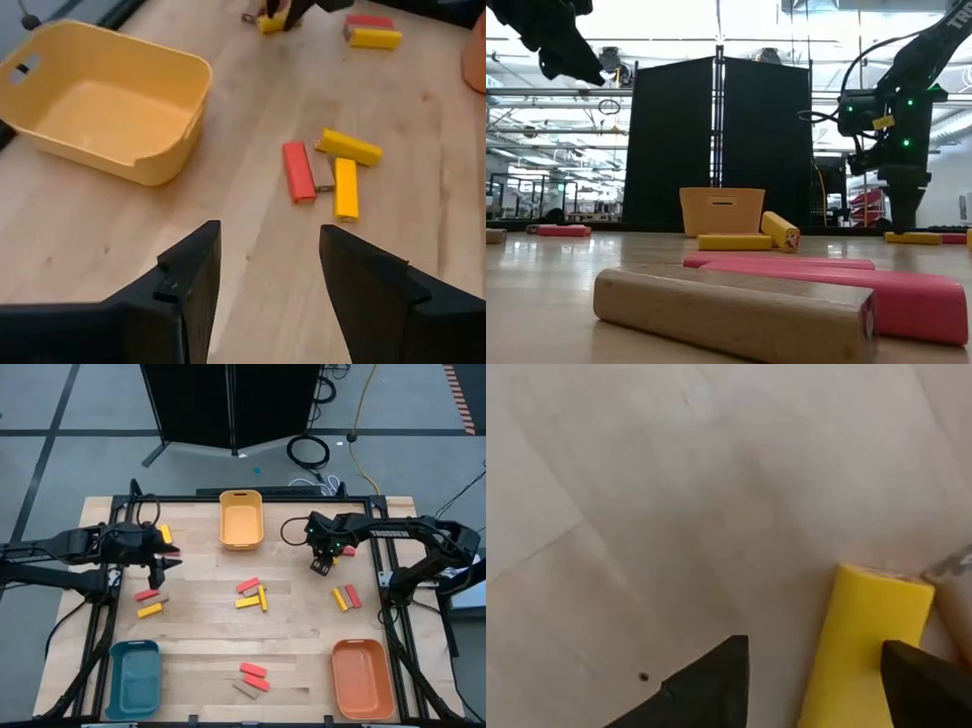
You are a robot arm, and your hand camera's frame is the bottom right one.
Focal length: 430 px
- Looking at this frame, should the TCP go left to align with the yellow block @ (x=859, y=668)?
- no
